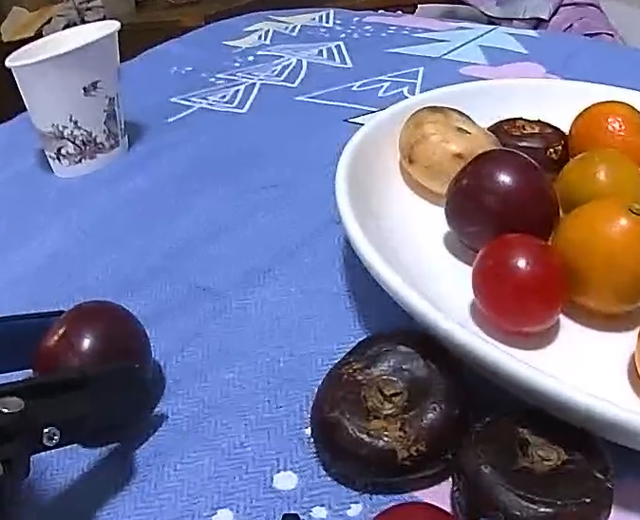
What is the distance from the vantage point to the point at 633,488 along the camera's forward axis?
13.5cm

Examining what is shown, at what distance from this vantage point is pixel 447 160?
0.747ft

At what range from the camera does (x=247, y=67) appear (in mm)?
477

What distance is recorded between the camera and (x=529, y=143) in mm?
249

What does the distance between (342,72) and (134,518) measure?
1.199 feet

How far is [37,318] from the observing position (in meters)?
0.175

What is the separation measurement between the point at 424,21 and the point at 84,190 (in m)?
0.374

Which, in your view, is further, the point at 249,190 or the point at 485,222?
the point at 249,190

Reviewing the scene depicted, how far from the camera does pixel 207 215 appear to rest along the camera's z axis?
0.900 ft

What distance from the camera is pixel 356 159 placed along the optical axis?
225 millimetres

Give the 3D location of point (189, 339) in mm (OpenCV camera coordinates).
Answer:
(-47, 27, 204)

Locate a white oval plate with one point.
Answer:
(394, 231)

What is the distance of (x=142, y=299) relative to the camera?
0.227 meters

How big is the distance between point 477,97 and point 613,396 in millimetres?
187

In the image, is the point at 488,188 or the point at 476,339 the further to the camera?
the point at 488,188

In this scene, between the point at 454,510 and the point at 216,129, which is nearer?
the point at 454,510

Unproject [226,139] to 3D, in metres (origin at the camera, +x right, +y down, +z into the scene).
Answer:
(-0.058, -0.075, 0.351)

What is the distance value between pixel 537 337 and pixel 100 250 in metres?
0.196
